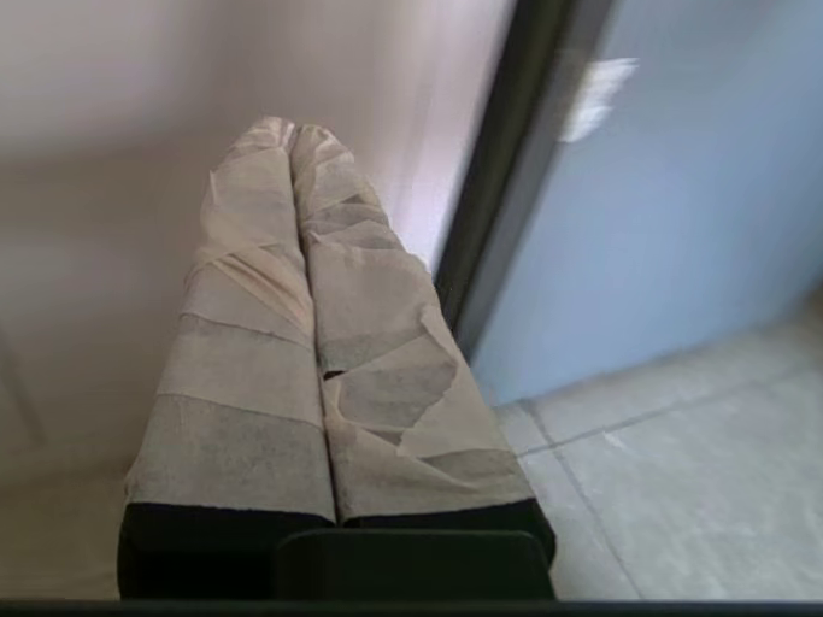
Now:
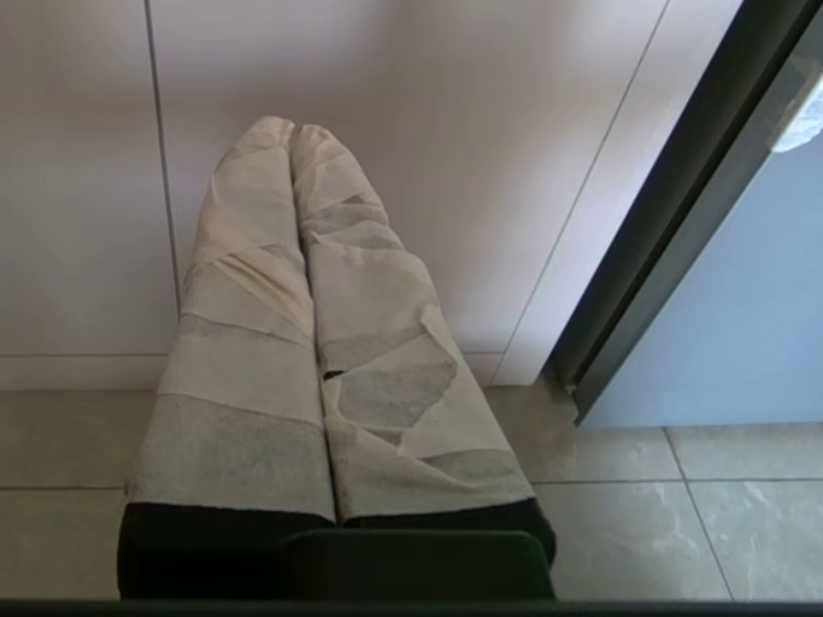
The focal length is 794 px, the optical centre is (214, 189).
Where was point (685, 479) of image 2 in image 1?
[551, 444]
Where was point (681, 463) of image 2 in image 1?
[545, 429]
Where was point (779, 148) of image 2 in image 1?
[570, 138]
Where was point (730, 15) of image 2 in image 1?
[500, 17]
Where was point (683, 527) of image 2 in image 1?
[559, 491]
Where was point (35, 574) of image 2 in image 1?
out of view
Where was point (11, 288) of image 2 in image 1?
out of view
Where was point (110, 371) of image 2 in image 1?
out of view
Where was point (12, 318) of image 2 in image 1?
out of view
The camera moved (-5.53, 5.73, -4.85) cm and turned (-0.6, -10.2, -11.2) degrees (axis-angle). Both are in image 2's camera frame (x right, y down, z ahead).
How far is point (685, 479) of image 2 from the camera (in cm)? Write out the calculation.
Same point in image 1: (551, 444)
Lens distortion: small
Corrected for the turn = (551, 444) rotated by (0.6, 10.2, 11.2) degrees = (668, 538)
Parallax in y = 538 - 479 = 59 px
Pixels from centre = 538 - 189 = 349 px
Depth = (focal length * move down - pixels from centre * move ahead) / parallax = (794 * 5.73 - 349 * (-4.85)) / 59 = (4549.62 - (-1692.65)) / 59 = 6242.27 / 59 = 105.8 cm
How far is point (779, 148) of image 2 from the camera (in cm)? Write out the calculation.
Same point in image 1: (570, 138)
Lens distortion: small
Corrected for the turn = (570, 138) rotated by (0.6, 10.2, 11.2) degrees = (760, 216)
Parallax in y = 216 - 148 = 68 px
Pixels from centre = 216 - 189 = 27 px
Depth = (focal length * move down - pixels from centre * move ahead) / parallax = (794 * 5.73 - 27 * (-4.85)) / 68 = (4549.62 - (-130.95)) / 68 = 4680.57 / 68 = 68.8 cm
